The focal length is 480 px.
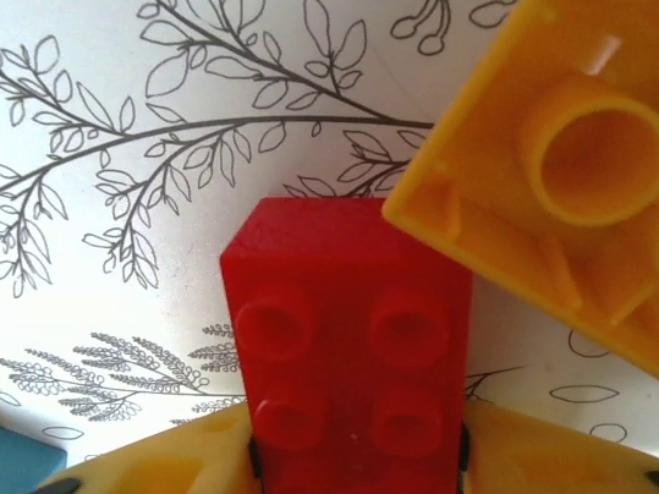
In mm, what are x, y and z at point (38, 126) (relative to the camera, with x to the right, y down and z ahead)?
(-48, -20, 80)

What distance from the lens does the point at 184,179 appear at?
7.9 centimetres

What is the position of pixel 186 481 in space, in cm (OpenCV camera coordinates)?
(-2.1, 3.5, 7.2)

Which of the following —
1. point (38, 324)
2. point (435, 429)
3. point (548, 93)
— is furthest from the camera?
point (38, 324)

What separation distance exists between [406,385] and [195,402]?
5.6cm

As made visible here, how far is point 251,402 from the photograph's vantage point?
0.239 ft

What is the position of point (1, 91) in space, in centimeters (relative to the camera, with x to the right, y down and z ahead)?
(-5.2, -2.5, 7.8)

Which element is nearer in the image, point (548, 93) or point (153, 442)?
point (548, 93)

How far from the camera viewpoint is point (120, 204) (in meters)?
0.08

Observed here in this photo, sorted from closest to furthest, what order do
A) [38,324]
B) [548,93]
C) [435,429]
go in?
[548,93] → [435,429] → [38,324]

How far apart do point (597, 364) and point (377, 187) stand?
49 mm

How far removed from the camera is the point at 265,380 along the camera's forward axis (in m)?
0.07

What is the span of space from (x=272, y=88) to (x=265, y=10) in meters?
0.01

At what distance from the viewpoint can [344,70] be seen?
0.07m

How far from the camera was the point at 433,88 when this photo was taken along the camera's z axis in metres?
0.07

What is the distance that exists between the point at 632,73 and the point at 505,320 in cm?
4.4

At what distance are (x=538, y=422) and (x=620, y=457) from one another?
14mm

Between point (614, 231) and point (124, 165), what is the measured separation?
2.87 inches

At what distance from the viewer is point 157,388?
0.10 m

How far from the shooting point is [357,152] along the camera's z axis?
71mm

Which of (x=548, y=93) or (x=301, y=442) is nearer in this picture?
(x=548, y=93)

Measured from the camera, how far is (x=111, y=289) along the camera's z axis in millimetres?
94
